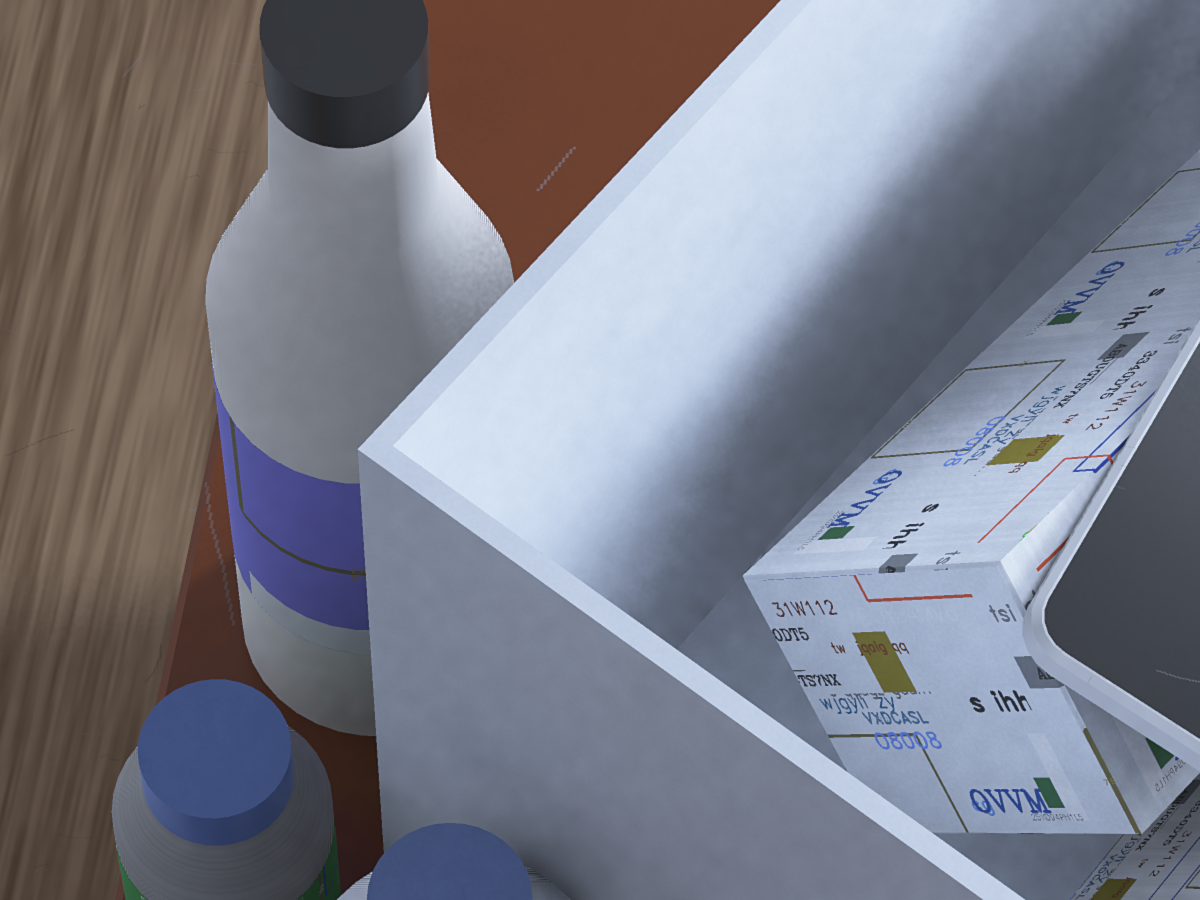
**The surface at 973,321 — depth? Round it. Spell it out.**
One hundred eleven centimetres

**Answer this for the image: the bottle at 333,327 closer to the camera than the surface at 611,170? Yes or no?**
Yes

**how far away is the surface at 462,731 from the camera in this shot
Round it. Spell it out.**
Ninety-one centimetres

